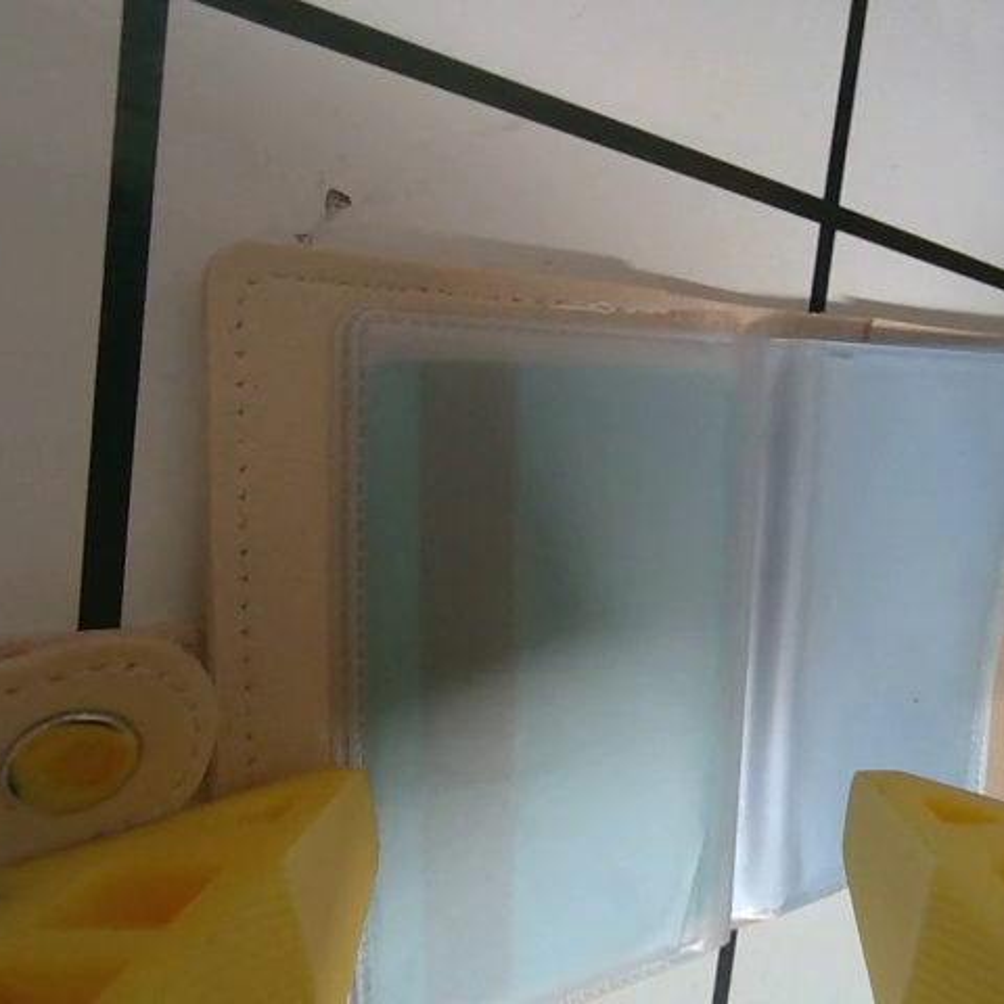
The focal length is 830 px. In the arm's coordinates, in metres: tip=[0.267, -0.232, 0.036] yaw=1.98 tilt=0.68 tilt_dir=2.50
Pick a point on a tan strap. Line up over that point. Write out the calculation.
Tan strap: pixel (70, 733)
Where the gripper would land: (532, 753)
Gap right in the picture ≈ -0.050 m
Gap up in the picture ≈ 0.013 m
Picture right, in the arm's axes = (cos(yaw), sin(yaw)) = (cos(1.98), sin(1.98)) = (-0.398, 0.917)
Picture up, in the arm's axes = (-sin(yaw), cos(yaw)) = (-0.917, -0.398)
Move = gap right × picture right + gap up × picture up = -0.050 × (-0.398, 0.917) + 0.013 × (-0.917, -0.398) = (0.008, -0.051) m
Target = tip + move = (0.267, -0.232) + (0.008, -0.051) = (0.275, -0.283) m
Distance to move = √(0.008² + (-0.051)²) = 0.052 m
Lined up already (within 0.02 m)? 0.052 ≥ 0.02, so no
